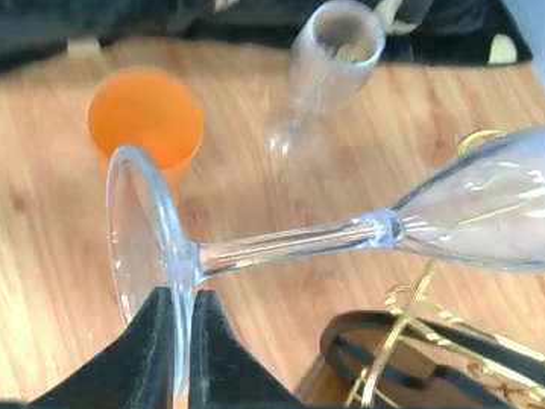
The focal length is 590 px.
distance from camera to the spot at pixel (125,370) - 3.6 in
the spot at pixel (138,324) distance from lens - 4.6 in
the spot at pixel (138,324) distance from the spot at pixel (43,224) - 18.3 in
distance from camera to the spot at pixel (352,180) - 24.7 in
camera proximity the spot at pixel (497,245) vs the spot at pixel (132,53) - the spot at pixel (497,245)
the spot at pixel (43,224) camera range - 21.3 in
the spot at pixel (146,389) camera range - 3.3 in
